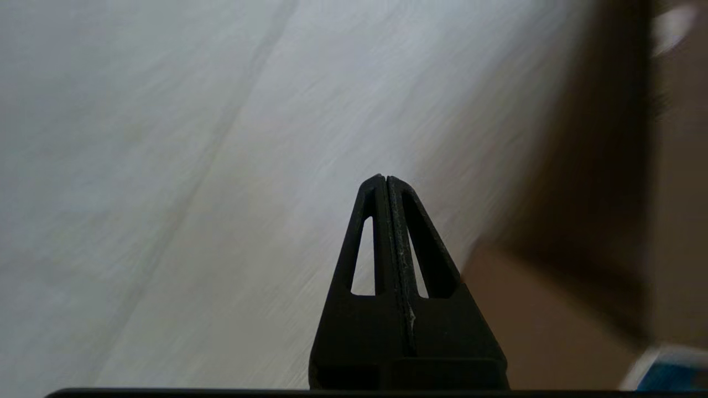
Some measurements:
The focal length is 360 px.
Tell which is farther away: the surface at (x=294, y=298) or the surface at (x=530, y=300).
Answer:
The surface at (x=294, y=298), by depth.
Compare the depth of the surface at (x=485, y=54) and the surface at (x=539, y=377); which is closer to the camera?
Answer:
I'd say the surface at (x=539, y=377).
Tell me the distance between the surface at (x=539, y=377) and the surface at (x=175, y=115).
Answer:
That's roughly 227 millimeters.
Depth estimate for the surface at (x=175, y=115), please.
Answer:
Approximately 180 millimeters.
